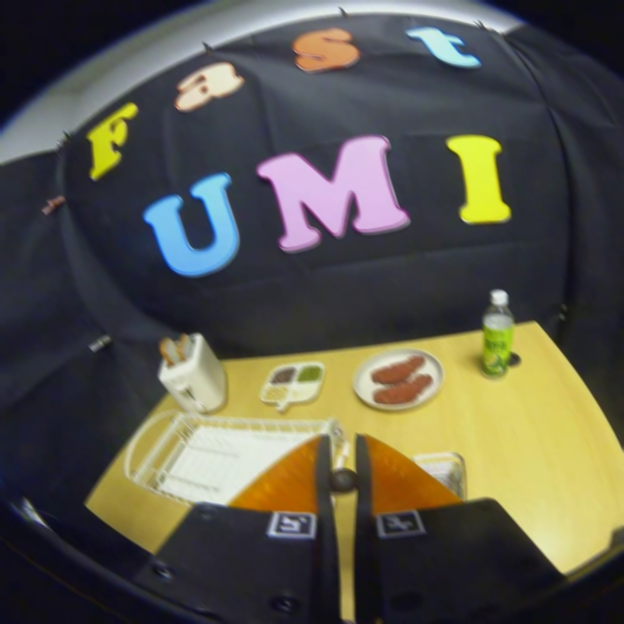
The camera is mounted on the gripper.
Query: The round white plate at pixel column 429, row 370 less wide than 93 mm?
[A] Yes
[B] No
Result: B
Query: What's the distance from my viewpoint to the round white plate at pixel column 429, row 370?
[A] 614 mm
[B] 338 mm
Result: A
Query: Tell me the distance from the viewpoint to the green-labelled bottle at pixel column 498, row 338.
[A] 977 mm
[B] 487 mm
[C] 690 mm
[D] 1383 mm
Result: B
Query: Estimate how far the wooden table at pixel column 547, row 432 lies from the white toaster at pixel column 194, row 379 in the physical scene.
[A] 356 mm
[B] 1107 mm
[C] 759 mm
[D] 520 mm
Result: C
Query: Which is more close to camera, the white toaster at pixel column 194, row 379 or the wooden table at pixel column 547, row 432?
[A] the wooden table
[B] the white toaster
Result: A
